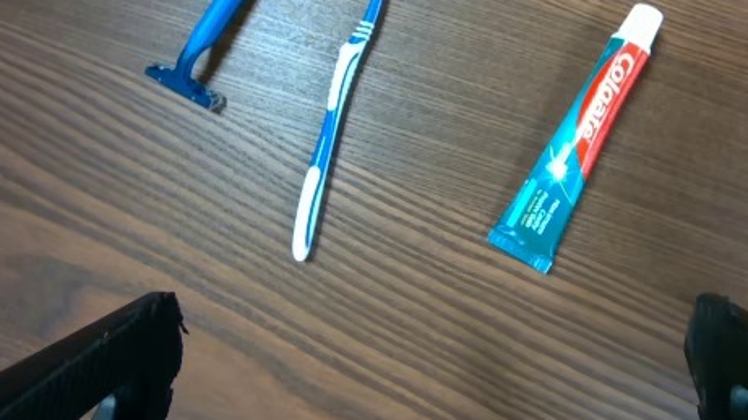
The forward distance from the fingertips along the gripper's pointing direction to the toothpaste tube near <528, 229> is 15 cm.
To center on the blue razor near <171, 75>, the arm must translate left.
Moving straight along its axis, the tool tip reaches the level of the blue razor near <171, 75> after 19 cm.
To grasp the toothpaste tube, the jaws have to slide right.
